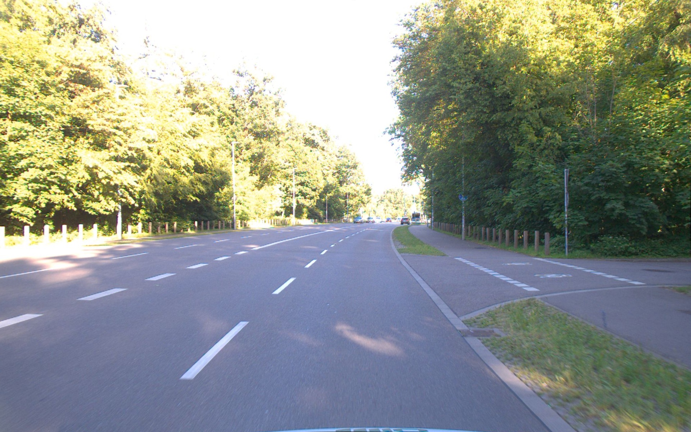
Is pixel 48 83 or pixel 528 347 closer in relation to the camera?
pixel 528 347

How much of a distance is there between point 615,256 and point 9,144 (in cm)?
2611

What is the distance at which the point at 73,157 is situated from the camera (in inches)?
1187

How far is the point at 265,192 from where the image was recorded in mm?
78861

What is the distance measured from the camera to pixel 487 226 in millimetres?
33118

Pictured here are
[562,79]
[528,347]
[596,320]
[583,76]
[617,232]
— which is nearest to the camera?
[528,347]

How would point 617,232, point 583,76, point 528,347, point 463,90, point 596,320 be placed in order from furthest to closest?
point 463,90 → point 583,76 → point 617,232 → point 596,320 → point 528,347

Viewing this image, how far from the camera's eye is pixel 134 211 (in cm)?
3984

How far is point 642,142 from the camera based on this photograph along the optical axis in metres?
21.3

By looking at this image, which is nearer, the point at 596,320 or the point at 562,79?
the point at 596,320

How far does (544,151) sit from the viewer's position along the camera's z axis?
25.5 meters

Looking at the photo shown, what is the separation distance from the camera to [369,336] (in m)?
7.57

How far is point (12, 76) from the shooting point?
24.9m

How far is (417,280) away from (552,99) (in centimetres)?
1649

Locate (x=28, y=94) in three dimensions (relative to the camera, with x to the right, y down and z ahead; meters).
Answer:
(-14.55, -5.06, 26.16)

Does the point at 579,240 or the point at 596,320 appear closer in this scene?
the point at 596,320

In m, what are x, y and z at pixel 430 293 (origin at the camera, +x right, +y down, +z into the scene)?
(1.62, 1.58, 11.80)

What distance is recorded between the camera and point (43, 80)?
26395 millimetres

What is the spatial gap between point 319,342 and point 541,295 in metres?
5.49

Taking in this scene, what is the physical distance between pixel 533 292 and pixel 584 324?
3.38m

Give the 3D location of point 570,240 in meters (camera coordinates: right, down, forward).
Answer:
(8.39, 1.02, 22.23)

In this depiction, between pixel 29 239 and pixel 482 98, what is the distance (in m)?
22.8

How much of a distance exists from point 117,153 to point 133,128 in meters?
4.17
